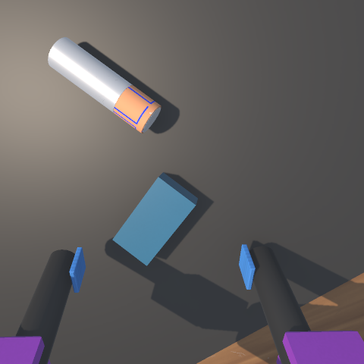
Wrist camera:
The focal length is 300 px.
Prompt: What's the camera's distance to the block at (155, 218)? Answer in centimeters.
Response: Roughly 13.6 centimeters

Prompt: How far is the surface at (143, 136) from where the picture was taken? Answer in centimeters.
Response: Roughly 13.9 centimeters

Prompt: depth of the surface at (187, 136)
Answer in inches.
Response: Roughly 5.4 inches

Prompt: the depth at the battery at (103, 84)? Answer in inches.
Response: Roughly 4.8 inches

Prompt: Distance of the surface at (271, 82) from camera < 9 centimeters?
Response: No

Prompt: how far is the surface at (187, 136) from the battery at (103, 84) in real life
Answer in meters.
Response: Roughly 0.042 meters

